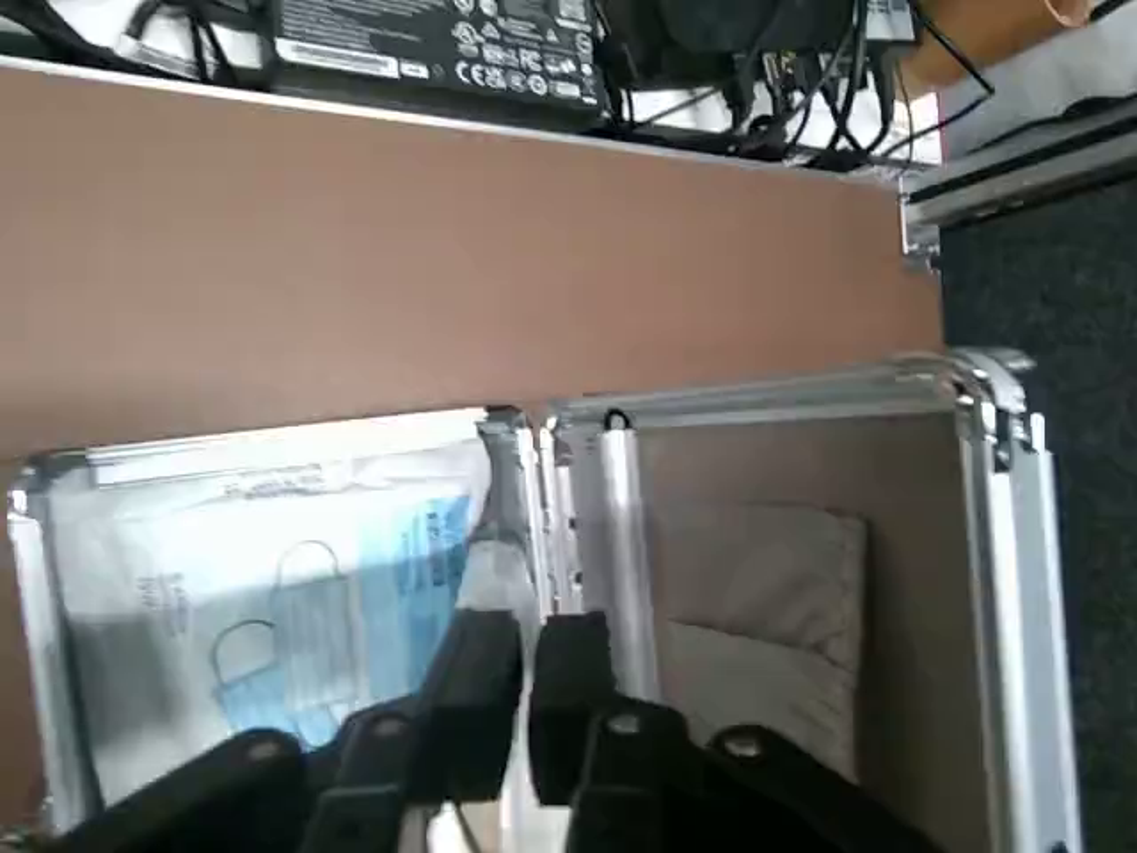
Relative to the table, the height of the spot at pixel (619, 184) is 0.0cm.
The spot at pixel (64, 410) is 0.0cm above the table.
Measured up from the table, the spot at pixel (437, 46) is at 2.4cm.
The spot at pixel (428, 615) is 9.9cm above the table.
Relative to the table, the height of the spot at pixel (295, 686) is 9.5cm.
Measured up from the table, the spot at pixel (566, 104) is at 2.5cm.
